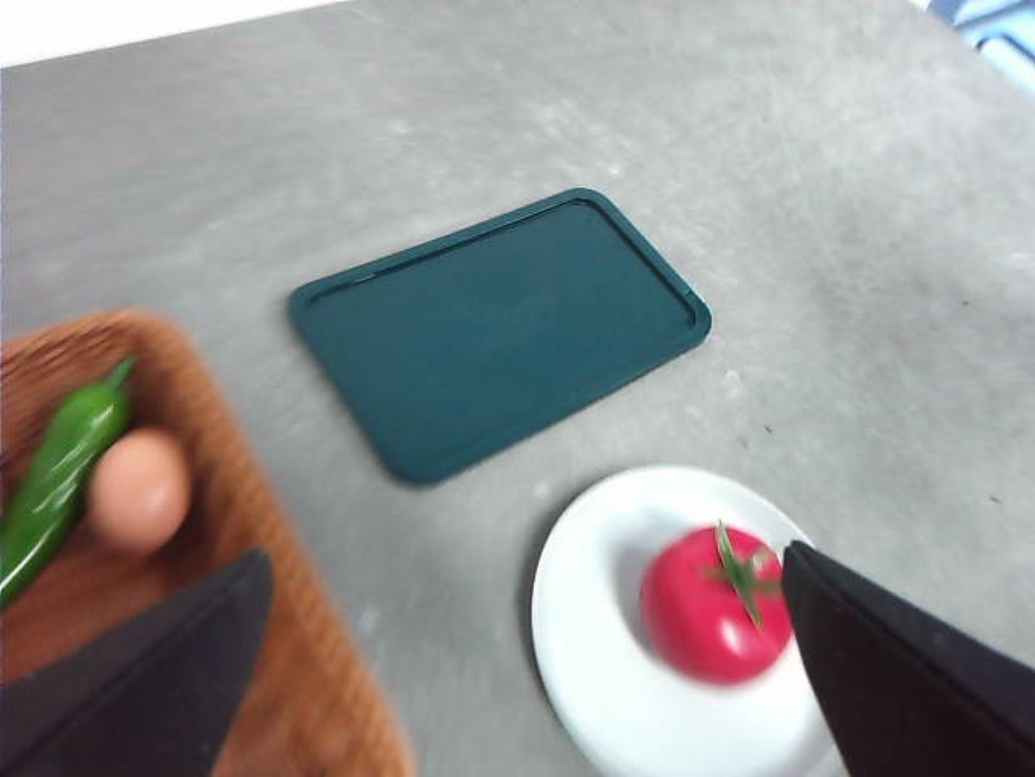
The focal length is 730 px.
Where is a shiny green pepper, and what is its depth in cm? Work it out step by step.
Position in the image: (91, 416)
Edges: (31, 463), (83, 492)
Size in pixels = √((83 − 31)² + (492 − 463)²) = 60 px
Real size ≈ 2.7 cm
Depth = focal length × real size ÷ size in pixels = 730 × 2.7 ÷ 60 = 32.9 cm
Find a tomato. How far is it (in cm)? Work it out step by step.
Position in the image: (713, 611)
Edges: (699, 530), (728, 683)
Size in pixels = √((728 − 699)² + (683 − 530)²) = 156 px
Real size ≈ 7.4 cm
Depth = focal length × real size ÷ size in pixels = 730 × 7.4 ÷ 156 = 34.6 cm
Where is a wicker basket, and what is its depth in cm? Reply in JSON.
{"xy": [314, 716], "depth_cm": 32.2}
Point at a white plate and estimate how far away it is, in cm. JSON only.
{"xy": [644, 721], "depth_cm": 38.2}
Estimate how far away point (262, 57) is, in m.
0.605
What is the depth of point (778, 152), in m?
0.678
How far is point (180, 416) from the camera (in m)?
0.368
